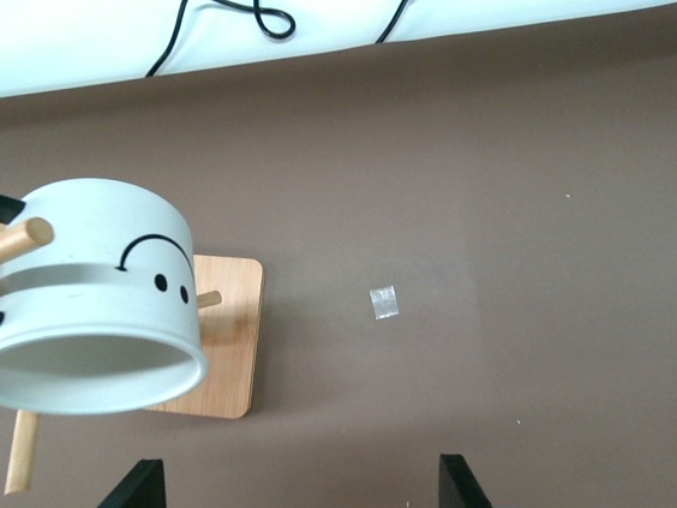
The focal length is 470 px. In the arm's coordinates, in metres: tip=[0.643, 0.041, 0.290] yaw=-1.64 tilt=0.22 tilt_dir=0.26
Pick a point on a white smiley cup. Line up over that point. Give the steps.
White smiley cup: at (88, 328)
Going straight down, the gripper lands at: (348, 390)
Gap right in the image ≈ -0.084 m
Gap up in the image ≈ 0.051 m
Image right, in the arm's axes = (cos(yaw), sin(yaw)) = (cos(-1.64), sin(-1.64)) = (-0.069, -0.998)
Image up, in the arm's axes = (-sin(yaw), cos(yaw)) = (0.998, -0.069)
Move = gap right · image right + gap up · image up = -0.084 · (-0.069, -0.998) + 0.051 · (0.998, -0.069) = (0.057, 0.080) m
New position = tip + move = (0.643, 0.041) + (0.057, 0.080) = (0.700, 0.121) m
Distance to move = √(0.057² + 0.080²) = 0.098 m
Lined up already (within 0.02 m)? 0.098 ≥ 0.02, so no
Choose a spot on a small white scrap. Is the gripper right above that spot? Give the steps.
Small white scrap: at (384, 298)
Going straight down, the gripper lands at: (348, 390)
Gap right in the image ≈ 0.040 m
Gap up in the image ≈ 0.091 m
Image right, in the arm's axes = (cos(yaw), sin(yaw)) = (cos(-1.64), sin(-1.64)) = (-0.069, -0.998)
Image up, in the arm's axes = (-sin(yaw), cos(yaw)) = (0.998, -0.069)
Move = gap right · image right + gap up · image up = 0.040 · (-0.069, -0.998) + 0.091 · (0.998, -0.069) = (0.088, -0.046) m
New position = tip + move = (0.643, 0.041) + (0.088, -0.046) = (0.731, -0.005) m
Distance to move = √(0.088² + (-0.046)²) = 0.099 m
Lined up (within 0.02 m)? 0.099 ≥ 0.02, so no
